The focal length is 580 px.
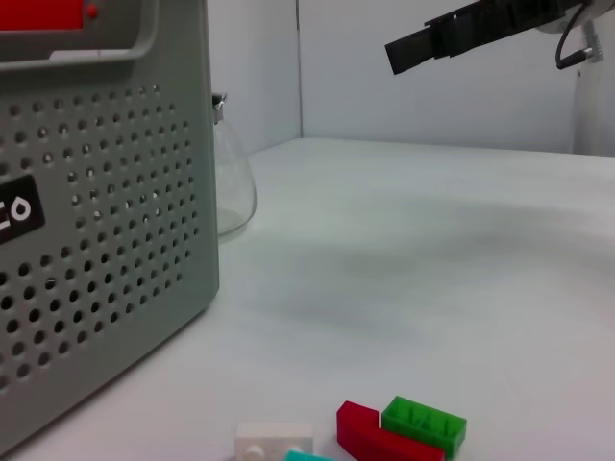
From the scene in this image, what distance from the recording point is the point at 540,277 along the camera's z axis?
1.333 feet

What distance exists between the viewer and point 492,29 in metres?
0.385

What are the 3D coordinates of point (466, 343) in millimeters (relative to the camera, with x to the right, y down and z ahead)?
(92, 61, 329)

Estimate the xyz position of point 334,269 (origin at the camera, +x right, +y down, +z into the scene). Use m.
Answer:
(0.025, 0.026, 0.432)

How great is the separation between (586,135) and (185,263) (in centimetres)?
64.7

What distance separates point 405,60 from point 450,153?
405 millimetres

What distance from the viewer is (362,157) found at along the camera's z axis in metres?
0.795

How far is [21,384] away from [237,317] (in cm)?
14.5

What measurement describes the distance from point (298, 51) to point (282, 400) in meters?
0.725

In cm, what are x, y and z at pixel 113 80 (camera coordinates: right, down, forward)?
(-8.4, -7.0, 26.5)

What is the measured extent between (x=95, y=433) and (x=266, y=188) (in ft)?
1.376

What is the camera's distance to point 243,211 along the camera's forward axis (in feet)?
1.730

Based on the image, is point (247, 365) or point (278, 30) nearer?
point (247, 365)

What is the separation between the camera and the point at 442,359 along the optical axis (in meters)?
0.314

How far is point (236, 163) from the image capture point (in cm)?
51.3

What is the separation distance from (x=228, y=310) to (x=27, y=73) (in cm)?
19.6

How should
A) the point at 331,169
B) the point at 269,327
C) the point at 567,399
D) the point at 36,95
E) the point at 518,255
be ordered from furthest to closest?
the point at 331,169 → the point at 518,255 → the point at 269,327 → the point at 567,399 → the point at 36,95

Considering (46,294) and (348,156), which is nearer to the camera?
(46,294)

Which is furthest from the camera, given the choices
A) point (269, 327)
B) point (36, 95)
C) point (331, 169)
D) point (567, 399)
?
point (331, 169)

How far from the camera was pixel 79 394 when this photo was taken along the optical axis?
0.272m

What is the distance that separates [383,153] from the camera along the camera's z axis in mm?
810

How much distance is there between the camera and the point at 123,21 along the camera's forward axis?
15.10 inches

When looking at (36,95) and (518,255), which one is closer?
(36,95)
